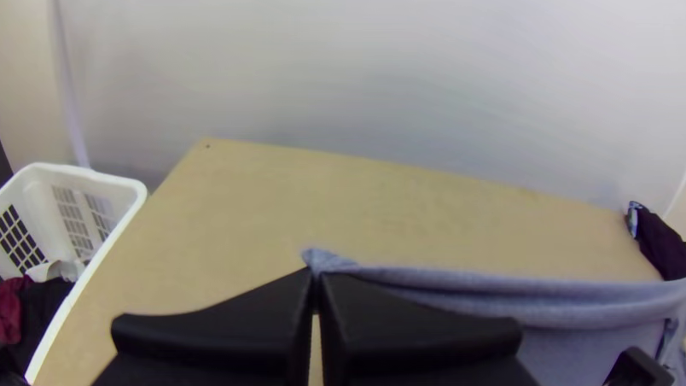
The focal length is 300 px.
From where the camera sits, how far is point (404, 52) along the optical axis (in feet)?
1.426

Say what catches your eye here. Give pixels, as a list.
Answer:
- t-shirt [472, 290]

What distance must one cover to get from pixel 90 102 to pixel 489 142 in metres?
0.871

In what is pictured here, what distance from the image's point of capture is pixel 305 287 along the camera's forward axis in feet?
0.257

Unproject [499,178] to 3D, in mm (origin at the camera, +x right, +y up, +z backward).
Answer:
(335, 32, -564)

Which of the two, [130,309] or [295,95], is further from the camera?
[295,95]

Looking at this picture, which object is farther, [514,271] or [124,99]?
[124,99]

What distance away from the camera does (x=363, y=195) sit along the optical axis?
1.298 ft

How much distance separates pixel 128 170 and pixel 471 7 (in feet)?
2.633

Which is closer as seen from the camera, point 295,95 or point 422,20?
point 422,20

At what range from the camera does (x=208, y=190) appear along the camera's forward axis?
0.363 metres

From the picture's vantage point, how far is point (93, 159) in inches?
21.94

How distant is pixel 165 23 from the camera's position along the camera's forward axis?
15.24 inches

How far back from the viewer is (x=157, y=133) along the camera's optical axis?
1.717 ft

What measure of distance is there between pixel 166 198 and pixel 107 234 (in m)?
0.228

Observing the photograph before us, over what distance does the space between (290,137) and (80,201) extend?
1.418 ft

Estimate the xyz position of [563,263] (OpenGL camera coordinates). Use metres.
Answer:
(0.328, -0.100, -0.335)

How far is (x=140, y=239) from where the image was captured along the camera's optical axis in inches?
10.89
